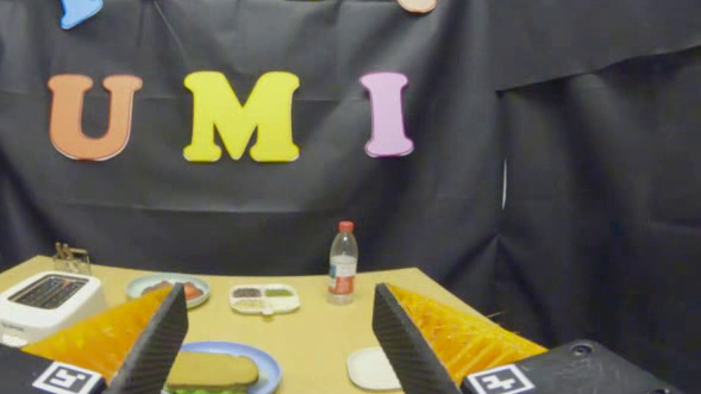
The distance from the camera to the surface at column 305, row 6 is 110.0 cm.
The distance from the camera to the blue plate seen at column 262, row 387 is 49.4 cm.
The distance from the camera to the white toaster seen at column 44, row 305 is 38.0 cm.
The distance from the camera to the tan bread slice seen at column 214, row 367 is 47.9 cm.
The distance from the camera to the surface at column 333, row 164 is 116.9 cm.
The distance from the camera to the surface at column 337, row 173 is 117.3 cm.
